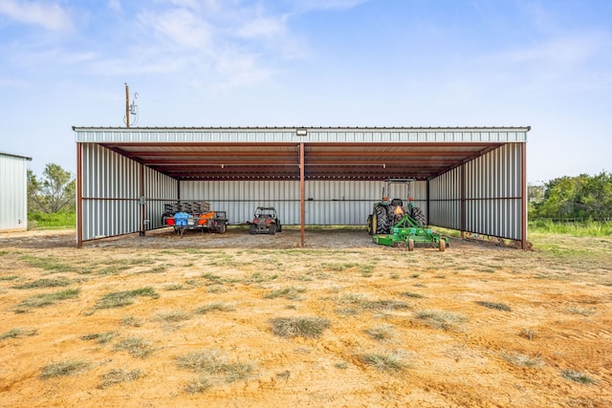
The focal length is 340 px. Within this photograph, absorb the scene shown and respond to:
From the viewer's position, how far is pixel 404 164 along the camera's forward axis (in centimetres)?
1964

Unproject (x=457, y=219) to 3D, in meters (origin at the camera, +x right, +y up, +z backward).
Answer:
(8.32, -0.84, -18.75)

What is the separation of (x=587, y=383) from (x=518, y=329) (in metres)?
1.43

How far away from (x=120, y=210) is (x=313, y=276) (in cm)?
1269

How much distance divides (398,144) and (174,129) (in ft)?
28.5

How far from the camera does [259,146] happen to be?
588 inches

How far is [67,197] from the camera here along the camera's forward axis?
36.9 m

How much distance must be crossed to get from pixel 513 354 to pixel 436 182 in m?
20.1

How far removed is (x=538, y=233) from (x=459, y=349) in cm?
1884

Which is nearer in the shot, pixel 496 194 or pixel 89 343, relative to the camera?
pixel 89 343

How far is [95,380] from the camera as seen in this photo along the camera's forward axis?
3277 mm

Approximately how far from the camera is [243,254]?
11445mm

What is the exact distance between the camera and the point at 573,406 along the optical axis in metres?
2.87

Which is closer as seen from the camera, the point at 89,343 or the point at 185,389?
the point at 185,389

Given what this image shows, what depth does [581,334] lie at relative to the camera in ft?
14.6

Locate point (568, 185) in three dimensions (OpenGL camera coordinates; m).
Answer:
(20.87, 1.44, -27.16)

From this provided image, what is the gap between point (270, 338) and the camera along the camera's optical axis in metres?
4.31

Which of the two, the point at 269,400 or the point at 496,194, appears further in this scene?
the point at 496,194

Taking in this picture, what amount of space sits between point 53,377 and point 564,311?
6926mm

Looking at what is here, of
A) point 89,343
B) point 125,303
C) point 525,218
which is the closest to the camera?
point 89,343

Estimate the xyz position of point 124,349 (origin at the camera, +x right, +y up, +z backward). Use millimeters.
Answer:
(-2114, -1696, -3984)

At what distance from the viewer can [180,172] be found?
73.6 feet

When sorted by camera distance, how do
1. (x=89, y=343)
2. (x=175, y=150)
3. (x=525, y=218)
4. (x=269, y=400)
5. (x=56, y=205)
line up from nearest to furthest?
(x=269, y=400) → (x=89, y=343) → (x=525, y=218) → (x=175, y=150) → (x=56, y=205)
